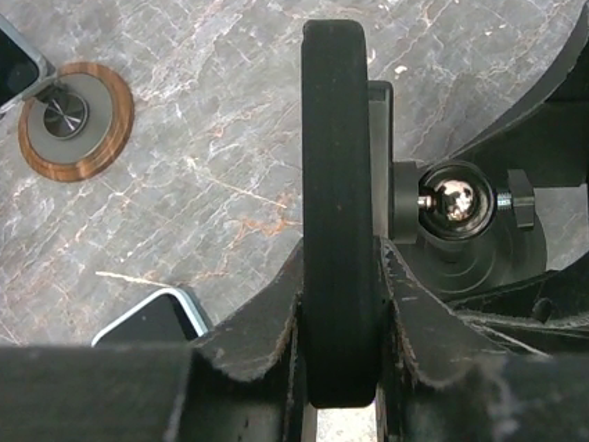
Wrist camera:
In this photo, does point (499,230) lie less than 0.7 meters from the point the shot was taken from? yes
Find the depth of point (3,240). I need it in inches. approx. 16.8 inches
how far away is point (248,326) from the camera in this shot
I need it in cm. approx. 9.1 centimeters
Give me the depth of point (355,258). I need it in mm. approx. 101 millimeters
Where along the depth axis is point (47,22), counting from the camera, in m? approx. 0.450 meters
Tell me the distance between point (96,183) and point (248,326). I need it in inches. approx. 13.9 inches
